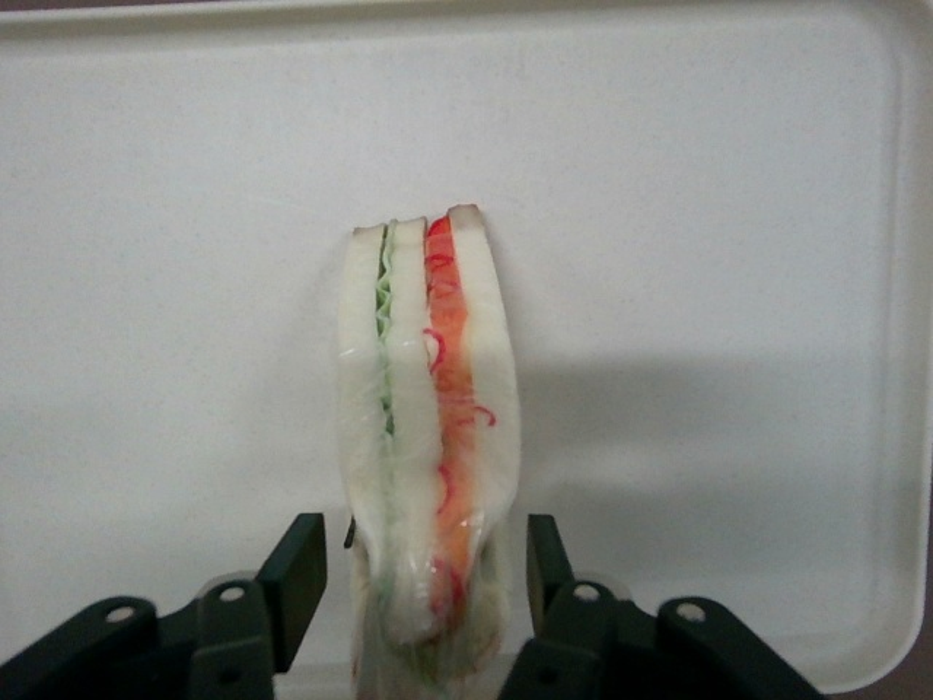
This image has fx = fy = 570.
The left-right offset of the cream-white tray located at (701, 219) with respect to the end effector is 3.8 inches to the right.
The axial distance from the jaws to the cream-white tray located at (701, 219) is 2.3 inches.
The gripper, to aim squarely at the cream-white tray located at (701, 219), must move in the image up.
The distance separating the sandwich located at (432, 423) from the fingertips is 1.5 inches.
